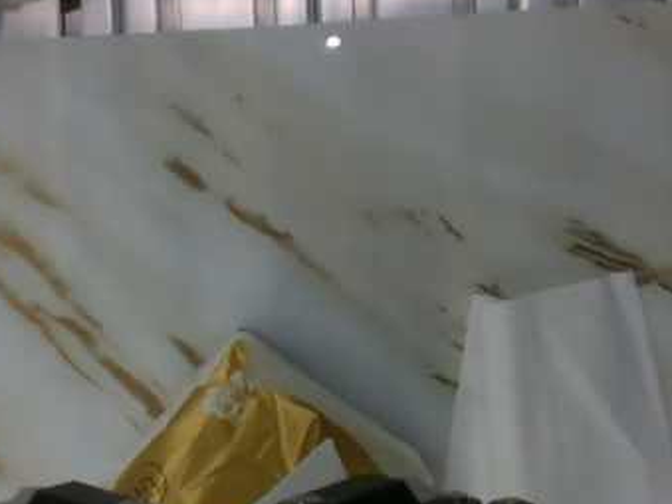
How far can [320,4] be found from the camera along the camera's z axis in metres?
0.358

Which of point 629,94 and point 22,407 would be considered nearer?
point 22,407

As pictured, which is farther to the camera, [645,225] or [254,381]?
[645,225]

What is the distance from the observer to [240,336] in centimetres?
33.9

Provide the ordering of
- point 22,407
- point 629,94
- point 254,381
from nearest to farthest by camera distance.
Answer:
point 254,381 < point 22,407 < point 629,94

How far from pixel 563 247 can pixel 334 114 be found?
0.338 feet

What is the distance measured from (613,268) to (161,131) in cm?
18.4

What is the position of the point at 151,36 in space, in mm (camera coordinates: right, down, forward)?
(-73, -86, 350)

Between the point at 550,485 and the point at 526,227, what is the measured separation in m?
0.097

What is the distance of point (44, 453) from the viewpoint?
0.342 m

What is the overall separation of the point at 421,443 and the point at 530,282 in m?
0.075

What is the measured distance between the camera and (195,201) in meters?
0.350

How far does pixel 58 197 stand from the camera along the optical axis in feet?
1.133

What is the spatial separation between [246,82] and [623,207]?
15.4 centimetres

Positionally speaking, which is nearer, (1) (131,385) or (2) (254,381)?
(2) (254,381)

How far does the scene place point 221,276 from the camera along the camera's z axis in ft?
1.147

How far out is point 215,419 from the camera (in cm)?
31.8

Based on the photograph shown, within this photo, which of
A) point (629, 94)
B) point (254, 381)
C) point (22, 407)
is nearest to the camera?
point (254, 381)

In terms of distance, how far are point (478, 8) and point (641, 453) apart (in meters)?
0.182

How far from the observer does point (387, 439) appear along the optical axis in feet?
1.062

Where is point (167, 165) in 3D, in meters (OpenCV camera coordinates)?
(-0.067, -0.034, 0.349)

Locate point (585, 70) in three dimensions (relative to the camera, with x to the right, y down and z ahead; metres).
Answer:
(0.097, -0.071, 0.363)

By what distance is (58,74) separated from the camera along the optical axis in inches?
13.65
